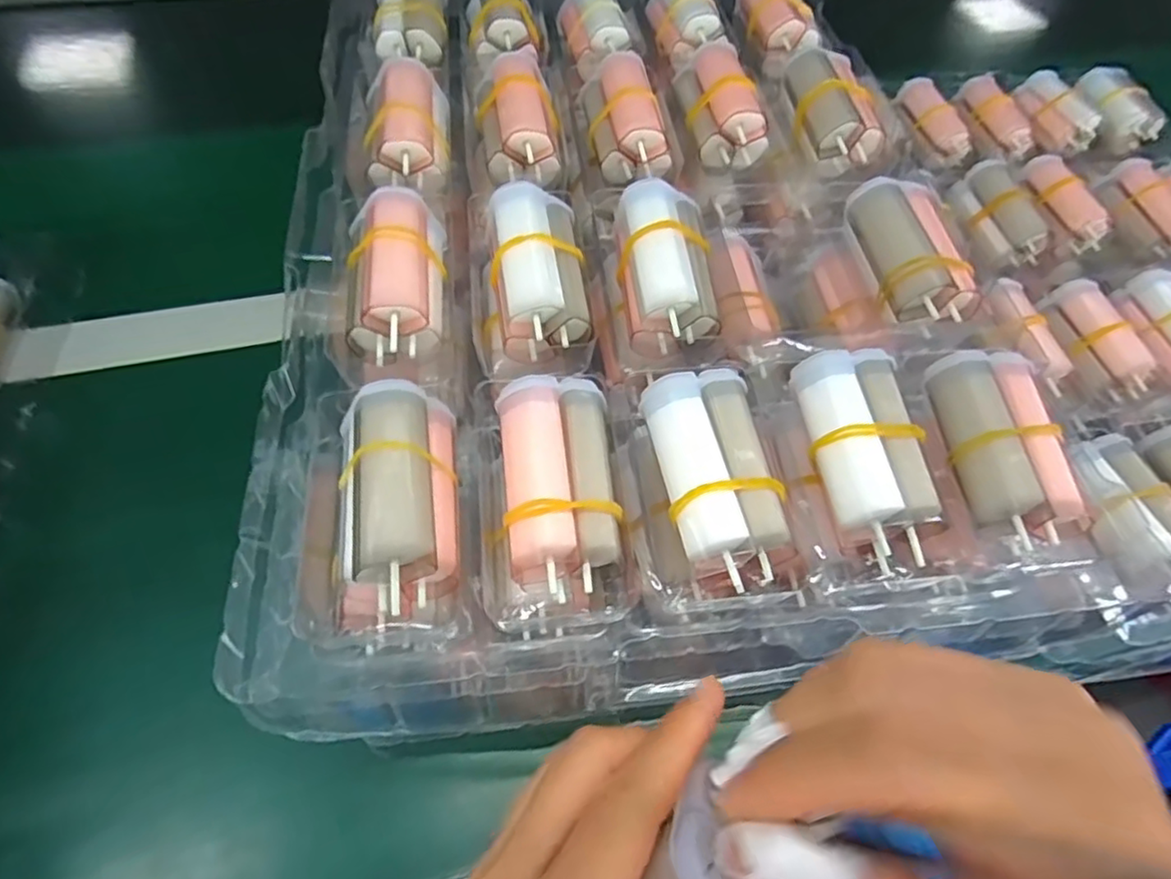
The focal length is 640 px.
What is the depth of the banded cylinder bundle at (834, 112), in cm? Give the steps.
Edges: (807, 48), (844, 173)
True size ≈ 6.4 cm
Size in the image = sqrt((844 - 807)^2 + (173 - 48)^2) = 130 px
Distance = focal length * true size / size in the image = 640 * 6.4 / 130 = 31.5 cm
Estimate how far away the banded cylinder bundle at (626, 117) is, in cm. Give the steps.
Edges: (608, 54), (637, 178)
True size ≈ 6.1 cm
Size in the image = sqrt((637 - 608)^2 + (178 - 54)^2) = 127 px
Distance = focal length * true size / size in the image = 640 * 6.1 / 127 = 30.7 cm
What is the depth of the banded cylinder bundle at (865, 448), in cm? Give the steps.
Edges: (835, 349), (921, 569)
True size ≈ 7.8 cm
Size in the image = sqrt((921 - 835)^2 + (569 - 349)^2) = 236 px
Distance = focal length * true size / size in the image = 640 * 7.8 / 236 = 21.2 cm
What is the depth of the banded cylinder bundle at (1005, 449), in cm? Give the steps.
Edges: (965, 350), (1030, 549)
True size ≈ 7.1 cm
Size in the image = sqrt((1030 - 965)^2 + (549 - 350)^2) = 209 px
Distance = focal length * true size / size in the image = 640 * 7.1 / 209 = 21.7 cm
